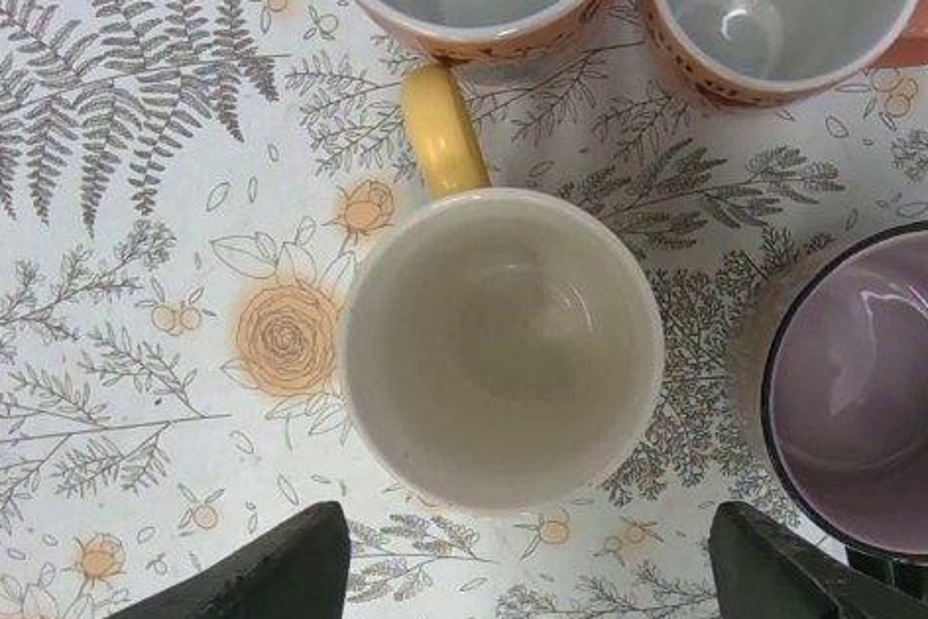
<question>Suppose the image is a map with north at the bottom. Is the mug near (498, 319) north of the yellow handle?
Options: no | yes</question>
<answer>yes</answer>
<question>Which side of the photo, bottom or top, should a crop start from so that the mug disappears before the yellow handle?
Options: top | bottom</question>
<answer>bottom</answer>
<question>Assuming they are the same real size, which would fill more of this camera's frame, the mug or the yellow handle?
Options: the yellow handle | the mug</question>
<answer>the yellow handle</answer>
